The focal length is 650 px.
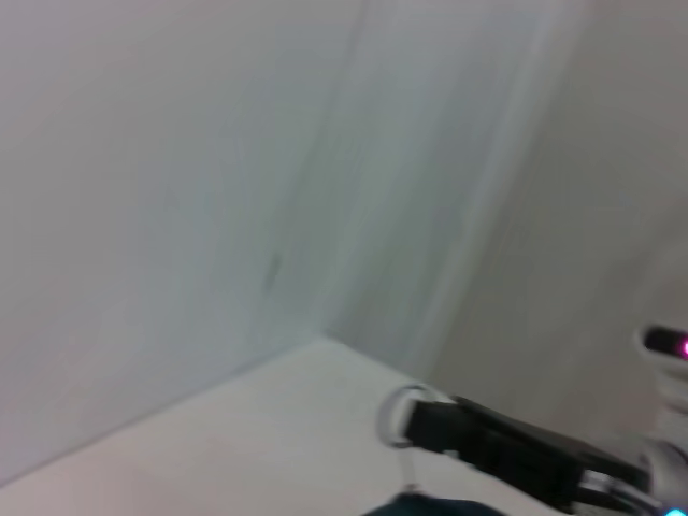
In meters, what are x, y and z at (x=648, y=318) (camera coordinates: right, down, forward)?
(0.666, 0.124, 1.416)

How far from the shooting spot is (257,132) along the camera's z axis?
20.94 inches

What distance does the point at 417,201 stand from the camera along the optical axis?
0.961 m

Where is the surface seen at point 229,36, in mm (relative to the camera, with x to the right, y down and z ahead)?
(-74, -154, 451)

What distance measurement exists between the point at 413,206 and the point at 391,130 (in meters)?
0.217

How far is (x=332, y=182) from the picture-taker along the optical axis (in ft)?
2.277

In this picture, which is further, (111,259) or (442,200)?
(442,200)

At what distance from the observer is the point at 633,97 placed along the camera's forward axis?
139.2 centimetres

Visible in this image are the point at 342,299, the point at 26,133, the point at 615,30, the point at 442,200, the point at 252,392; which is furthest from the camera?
the point at 615,30

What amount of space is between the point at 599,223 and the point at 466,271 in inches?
11.94

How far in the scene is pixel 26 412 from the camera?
1.489 feet

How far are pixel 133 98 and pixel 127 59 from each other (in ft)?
0.084

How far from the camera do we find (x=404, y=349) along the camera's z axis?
4.342 ft

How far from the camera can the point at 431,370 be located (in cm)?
157.3

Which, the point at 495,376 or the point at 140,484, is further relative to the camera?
the point at 495,376

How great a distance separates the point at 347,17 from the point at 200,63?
181mm

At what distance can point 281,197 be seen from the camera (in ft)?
2.015

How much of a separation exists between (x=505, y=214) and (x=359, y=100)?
90.6cm

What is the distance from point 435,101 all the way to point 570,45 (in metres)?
0.637

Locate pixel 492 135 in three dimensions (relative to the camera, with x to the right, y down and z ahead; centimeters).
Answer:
(27.1, -21.8, 114.6)

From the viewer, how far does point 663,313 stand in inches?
55.39

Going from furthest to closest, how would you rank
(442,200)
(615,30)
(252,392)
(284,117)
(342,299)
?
(615,30) → (442,200) → (342,299) → (252,392) → (284,117)

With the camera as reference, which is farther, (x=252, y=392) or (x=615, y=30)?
(x=615, y=30)
